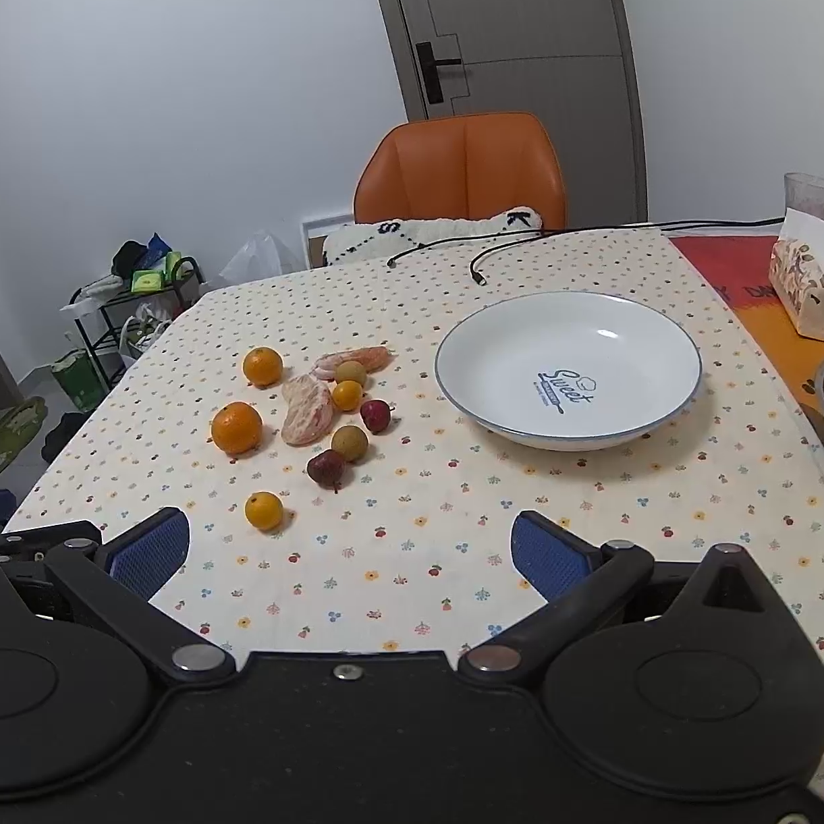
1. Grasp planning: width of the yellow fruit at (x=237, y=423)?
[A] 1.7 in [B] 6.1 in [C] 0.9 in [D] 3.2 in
[A]
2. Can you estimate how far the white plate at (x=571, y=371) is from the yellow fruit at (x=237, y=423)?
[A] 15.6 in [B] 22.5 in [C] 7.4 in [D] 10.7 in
[D]
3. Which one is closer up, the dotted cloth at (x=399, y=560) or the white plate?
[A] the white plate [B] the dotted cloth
[B]
